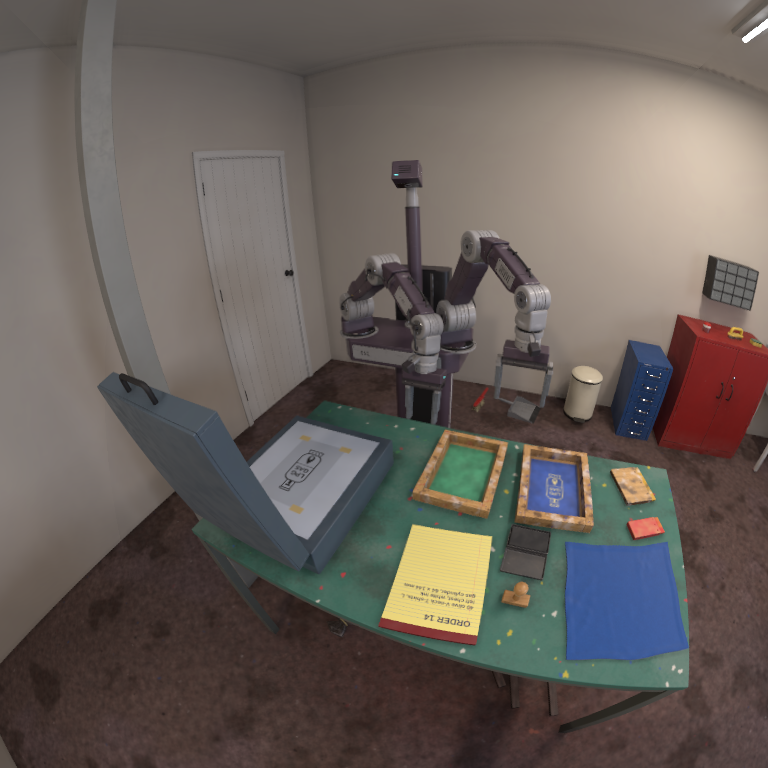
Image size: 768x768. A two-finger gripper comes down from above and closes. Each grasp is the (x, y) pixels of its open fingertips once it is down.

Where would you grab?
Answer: [[504, 585], [533, 599]]

